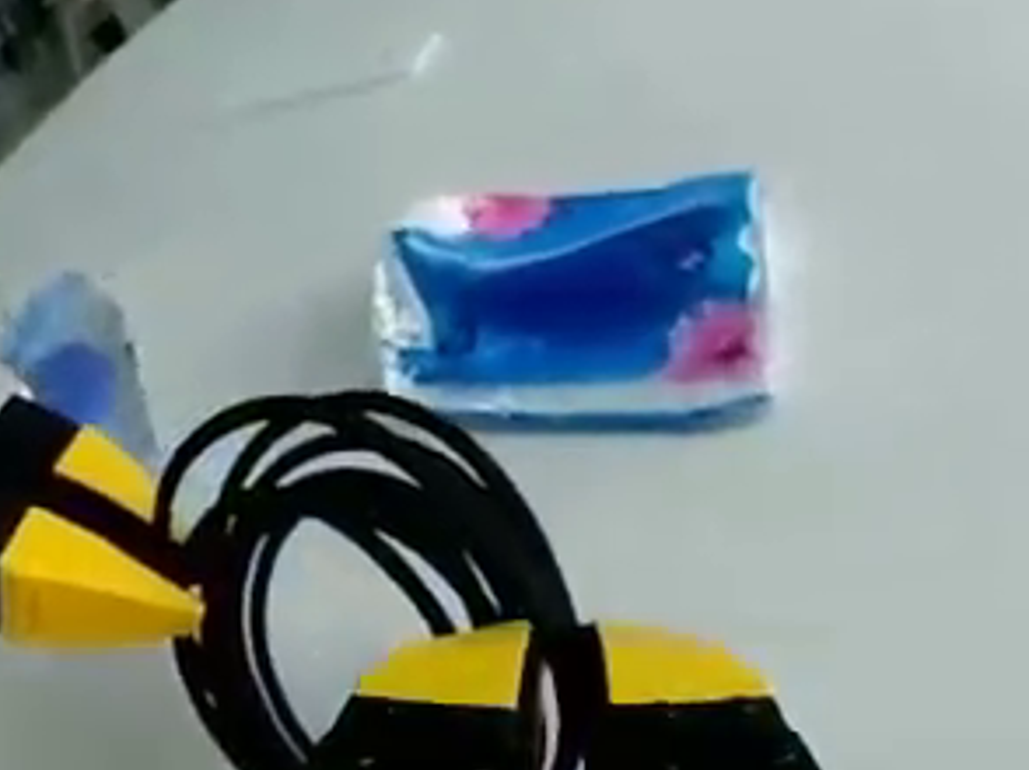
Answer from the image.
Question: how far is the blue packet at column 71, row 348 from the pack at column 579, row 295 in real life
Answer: About 29.4 centimetres apart.

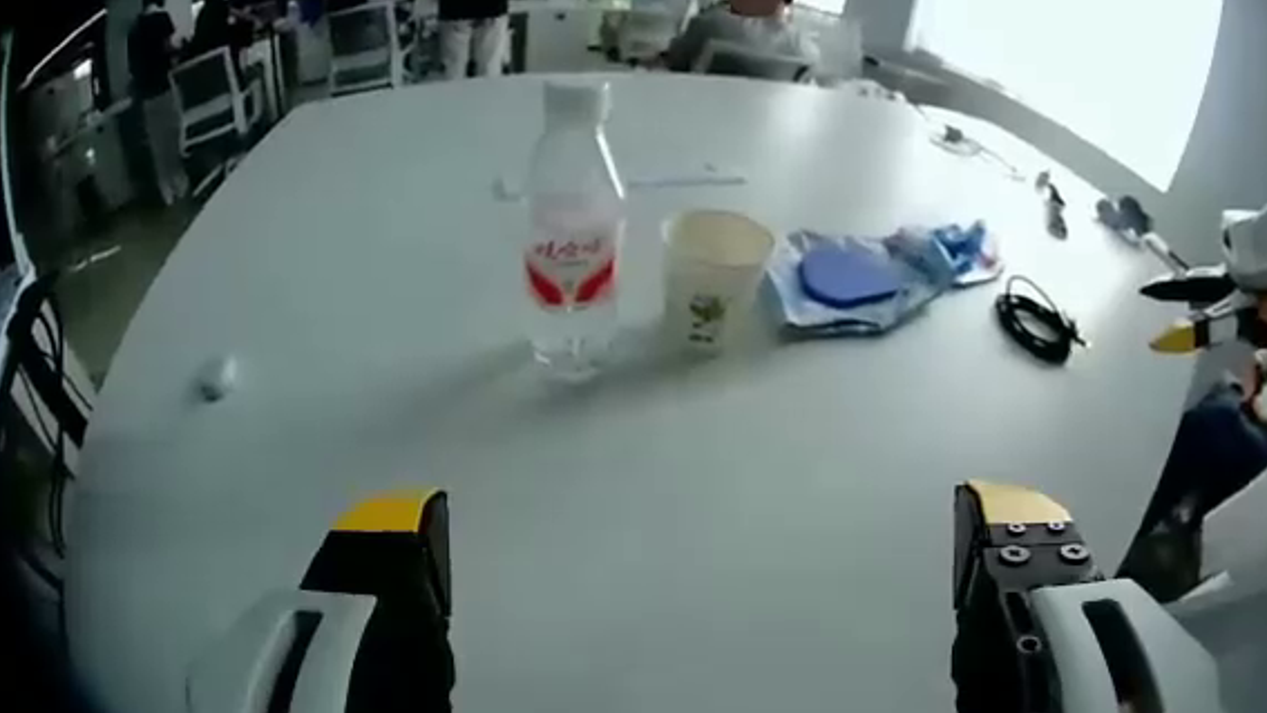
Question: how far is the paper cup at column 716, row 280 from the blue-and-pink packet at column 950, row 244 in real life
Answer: About 34.0 centimetres apart.

